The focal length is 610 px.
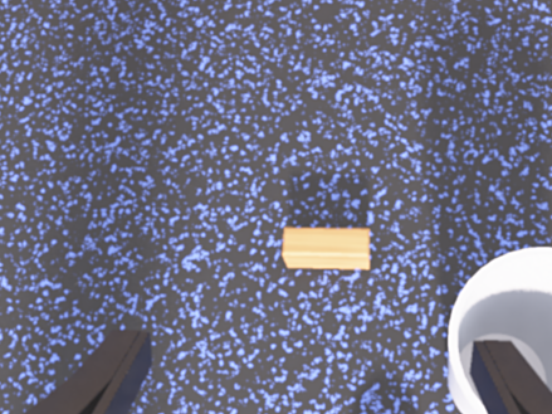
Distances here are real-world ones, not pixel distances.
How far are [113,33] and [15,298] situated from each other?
19.8 centimetres

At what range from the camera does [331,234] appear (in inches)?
13.47

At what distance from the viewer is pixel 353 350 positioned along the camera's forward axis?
0.341m

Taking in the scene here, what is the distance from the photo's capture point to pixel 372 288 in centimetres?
35.3

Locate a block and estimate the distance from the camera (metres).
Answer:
(327, 248), 0.339 metres

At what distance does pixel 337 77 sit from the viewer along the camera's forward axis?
1.351 ft

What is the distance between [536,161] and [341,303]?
0.148 metres

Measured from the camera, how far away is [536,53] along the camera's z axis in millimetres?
396

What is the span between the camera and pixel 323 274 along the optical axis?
361mm

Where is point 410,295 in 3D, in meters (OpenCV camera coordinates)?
(0.078, 0.051, 0.348)

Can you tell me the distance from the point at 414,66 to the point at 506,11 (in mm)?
75

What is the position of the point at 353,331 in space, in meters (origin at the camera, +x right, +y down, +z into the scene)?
(0.045, 0.071, 0.345)

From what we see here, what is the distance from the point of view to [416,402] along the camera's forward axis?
1.068 ft

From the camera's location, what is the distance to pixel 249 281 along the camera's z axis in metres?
0.367
